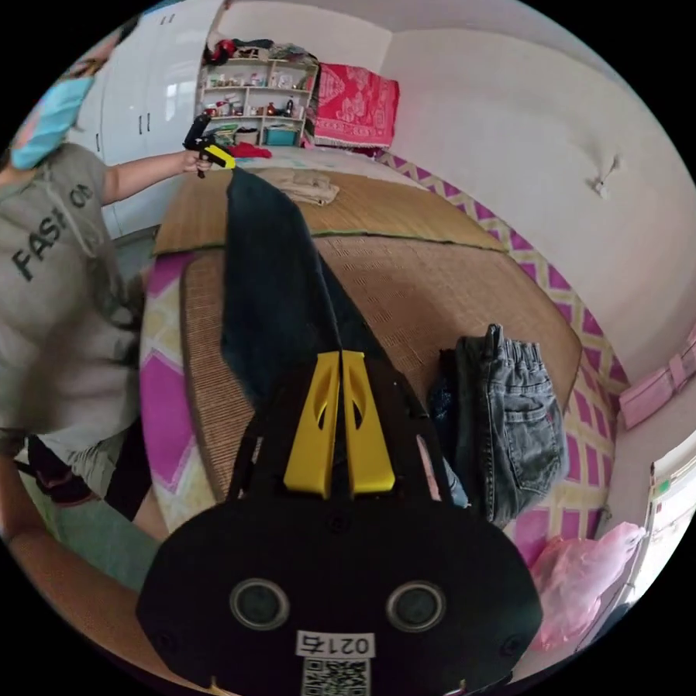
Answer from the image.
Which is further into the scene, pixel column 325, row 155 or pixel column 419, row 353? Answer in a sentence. Pixel column 325, row 155 is the more distant one.
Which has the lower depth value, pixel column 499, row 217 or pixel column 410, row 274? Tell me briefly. Pixel column 410, row 274.
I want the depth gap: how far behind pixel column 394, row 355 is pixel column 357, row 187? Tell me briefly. About 64.2 cm further away.
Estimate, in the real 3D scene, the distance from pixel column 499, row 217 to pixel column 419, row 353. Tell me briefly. ~165.0 cm
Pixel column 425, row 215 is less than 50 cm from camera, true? No
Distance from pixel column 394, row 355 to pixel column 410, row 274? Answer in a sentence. The distance is about 35.5 cm.
